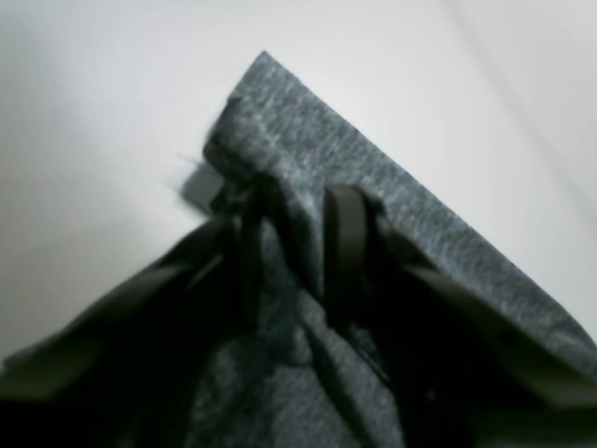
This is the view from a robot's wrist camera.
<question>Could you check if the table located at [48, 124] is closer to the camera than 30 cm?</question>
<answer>Yes.</answer>
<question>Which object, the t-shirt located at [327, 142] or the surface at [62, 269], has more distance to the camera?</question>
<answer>t-shirt located at [327, 142]</answer>
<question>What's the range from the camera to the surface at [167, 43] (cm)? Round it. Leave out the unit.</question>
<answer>15</answer>
